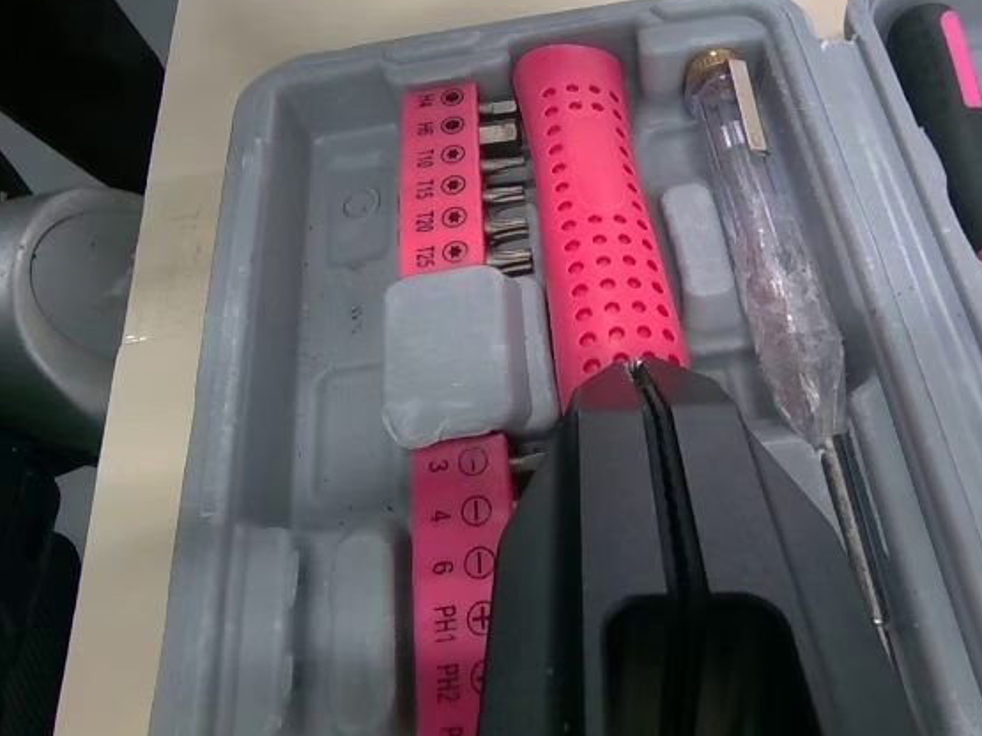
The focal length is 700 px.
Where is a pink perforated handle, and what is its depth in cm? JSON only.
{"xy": [613, 312], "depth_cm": 12.0}
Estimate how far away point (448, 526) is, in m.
0.106
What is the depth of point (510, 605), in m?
0.060
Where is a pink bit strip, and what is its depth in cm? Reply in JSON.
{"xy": [951, 23], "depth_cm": 13.9}
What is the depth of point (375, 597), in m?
0.104
